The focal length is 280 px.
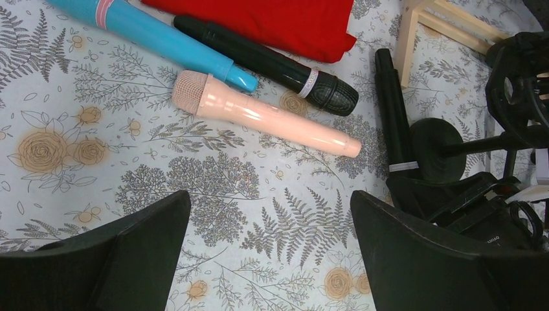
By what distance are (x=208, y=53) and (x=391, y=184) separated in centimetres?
28.0

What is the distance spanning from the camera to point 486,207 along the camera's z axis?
26.1 cm

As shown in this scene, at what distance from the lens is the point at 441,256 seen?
7.0 centimetres

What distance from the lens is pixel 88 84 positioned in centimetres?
29.4

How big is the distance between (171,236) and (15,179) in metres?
0.25

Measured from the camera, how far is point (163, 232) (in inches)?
4.44

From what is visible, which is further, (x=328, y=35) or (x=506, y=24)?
(x=506, y=24)

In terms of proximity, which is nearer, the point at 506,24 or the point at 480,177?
the point at 480,177

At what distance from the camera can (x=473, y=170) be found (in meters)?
0.44

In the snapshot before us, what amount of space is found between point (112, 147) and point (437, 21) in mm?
492

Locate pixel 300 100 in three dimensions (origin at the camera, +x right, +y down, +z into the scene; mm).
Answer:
(32, -76, 366)

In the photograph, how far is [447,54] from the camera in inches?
17.89

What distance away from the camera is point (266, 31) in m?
0.34

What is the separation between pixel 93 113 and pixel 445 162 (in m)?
0.46

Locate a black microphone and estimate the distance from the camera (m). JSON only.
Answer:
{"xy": [272, 65], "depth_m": 0.328}

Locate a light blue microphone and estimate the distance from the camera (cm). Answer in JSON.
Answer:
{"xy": [152, 35], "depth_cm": 29.1}

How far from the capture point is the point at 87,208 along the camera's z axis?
0.925 feet

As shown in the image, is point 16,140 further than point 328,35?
No

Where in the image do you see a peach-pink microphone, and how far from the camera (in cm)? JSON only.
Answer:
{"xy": [262, 116], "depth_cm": 31.3}

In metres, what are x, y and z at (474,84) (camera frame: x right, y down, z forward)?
(0.337, -0.125, 0.466)
